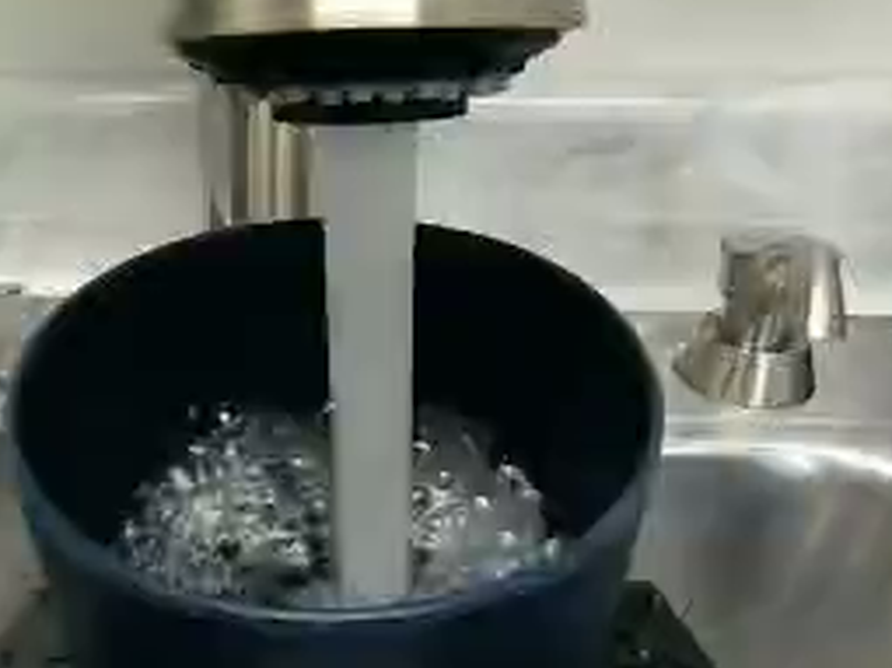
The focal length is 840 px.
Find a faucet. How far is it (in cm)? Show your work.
Location: (746, 354)
Opposite edges: (736, 405), (803, 235)
Size in the image = sqrt((803 - 736)**2 + (405 - 235)**2) = 183 px
Real size ~ 6.9 cm
Distance from the camera = focal length * real size / size in the image = 840 * 6.9 / 183 = 31.7 cm
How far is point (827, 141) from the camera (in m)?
0.38
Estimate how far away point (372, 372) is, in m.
0.11
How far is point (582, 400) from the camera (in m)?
0.11
